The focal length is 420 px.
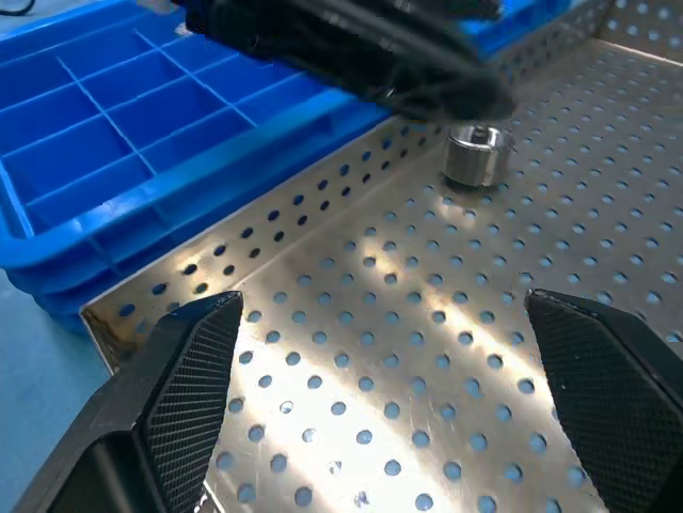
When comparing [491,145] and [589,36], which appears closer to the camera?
[491,145]

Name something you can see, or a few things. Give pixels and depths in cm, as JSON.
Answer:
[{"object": "roller", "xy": [477, 154], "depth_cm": 23.0}]

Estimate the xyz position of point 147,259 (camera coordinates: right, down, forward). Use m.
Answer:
(-0.083, 0.002, 0.188)

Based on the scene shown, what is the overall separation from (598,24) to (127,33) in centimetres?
38.0

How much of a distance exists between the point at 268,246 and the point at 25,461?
0.142 metres

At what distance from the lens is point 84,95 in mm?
283

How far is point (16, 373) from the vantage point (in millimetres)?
210

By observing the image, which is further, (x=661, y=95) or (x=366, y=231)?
(x=661, y=95)

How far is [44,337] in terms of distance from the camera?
21.7cm

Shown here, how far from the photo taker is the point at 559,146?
26.7 cm

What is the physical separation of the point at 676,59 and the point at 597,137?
0.117m

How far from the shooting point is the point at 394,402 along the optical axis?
174 millimetres

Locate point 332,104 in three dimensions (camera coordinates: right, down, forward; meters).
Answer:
(-0.001, -0.076, 0.212)

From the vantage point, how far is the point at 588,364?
0.253 ft

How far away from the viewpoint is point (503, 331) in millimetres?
190

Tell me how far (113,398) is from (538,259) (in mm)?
208

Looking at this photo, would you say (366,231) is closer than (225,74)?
Yes

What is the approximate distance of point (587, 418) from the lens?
0.251ft
